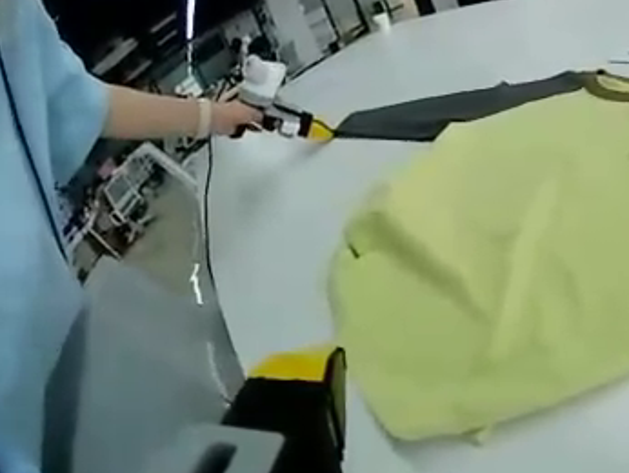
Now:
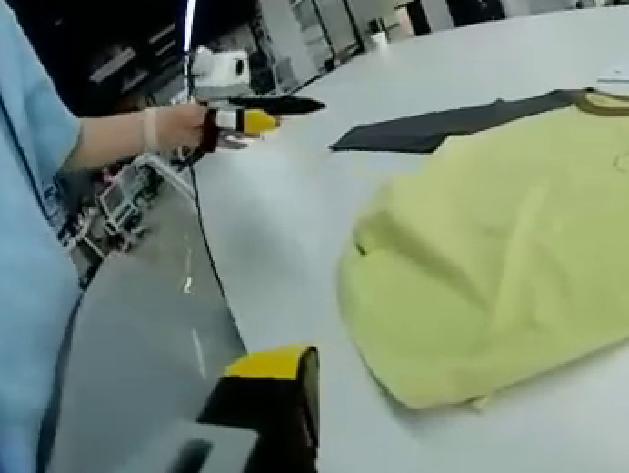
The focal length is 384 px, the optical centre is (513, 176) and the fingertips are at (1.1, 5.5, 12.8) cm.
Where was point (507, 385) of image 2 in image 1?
[511, 417]
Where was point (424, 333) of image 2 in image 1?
[420, 352]
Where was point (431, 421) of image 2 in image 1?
[428, 454]
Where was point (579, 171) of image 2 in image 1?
[590, 165]
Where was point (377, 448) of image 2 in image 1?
out of view
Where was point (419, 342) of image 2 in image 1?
[414, 363]
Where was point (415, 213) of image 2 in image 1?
[413, 210]
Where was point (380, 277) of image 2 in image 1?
[373, 284]
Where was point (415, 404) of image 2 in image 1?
[409, 436]
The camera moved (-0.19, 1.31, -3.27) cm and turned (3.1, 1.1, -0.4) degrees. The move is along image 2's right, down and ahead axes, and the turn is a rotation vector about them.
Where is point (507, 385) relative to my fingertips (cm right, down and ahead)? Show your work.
In image 1: (511, 417)
Lens distortion: too large to triangulate
Depth by eye ≈ 19.8 cm
Right of the camera ≈ -0.4 cm
Down from the camera ≈ 12.0 cm
Offset = (right, down, depth) - fingertips = (-0.4, 12.0, 19.8) - (1.1, 5.5, 12.8) = (-1.5, 6.5, 7.0) cm
Is that point where the fingertips would close? no
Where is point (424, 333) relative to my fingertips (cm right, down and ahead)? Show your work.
In image 1: (420, 352)
Lens distortion: too large to triangulate
Depth by eye ≈ 24.8 cm
Right of the camera ≈ -6.3 cm
Down from the camera ≈ 11.0 cm
Offset = (right, down, depth) - fingertips = (-6.3, 11.0, 24.8) - (1.1, 5.5, 12.8) = (-7.4, 5.5, 12.0) cm
Is that point where the fingertips would close? no
